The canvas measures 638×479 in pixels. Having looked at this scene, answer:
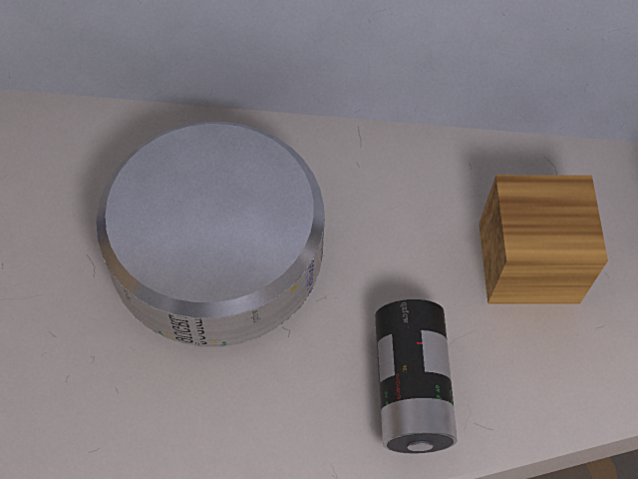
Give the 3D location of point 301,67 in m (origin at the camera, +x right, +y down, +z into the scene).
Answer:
(-0.007, -0.071, 0.373)

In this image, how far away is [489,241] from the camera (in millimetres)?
354

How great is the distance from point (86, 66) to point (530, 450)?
23.8cm

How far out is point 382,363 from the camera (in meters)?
0.326

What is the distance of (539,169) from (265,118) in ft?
0.397

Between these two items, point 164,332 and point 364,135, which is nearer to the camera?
point 164,332

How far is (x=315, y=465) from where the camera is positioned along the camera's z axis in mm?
325

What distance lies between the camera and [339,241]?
0.370 m

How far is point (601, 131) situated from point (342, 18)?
12.9 centimetres

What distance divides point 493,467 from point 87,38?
23.1 cm

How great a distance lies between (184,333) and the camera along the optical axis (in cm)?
33.3

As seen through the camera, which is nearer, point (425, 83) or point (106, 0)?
point (106, 0)

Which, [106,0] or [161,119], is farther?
[161,119]

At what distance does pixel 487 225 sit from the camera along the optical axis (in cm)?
35.8

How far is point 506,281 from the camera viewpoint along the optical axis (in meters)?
0.341

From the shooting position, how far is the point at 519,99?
0.379 meters

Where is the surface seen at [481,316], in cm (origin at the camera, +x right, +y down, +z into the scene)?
(6.4, 3.0, 35.5)

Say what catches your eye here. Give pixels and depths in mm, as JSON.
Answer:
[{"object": "battery", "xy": [415, 377], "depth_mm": 315}]
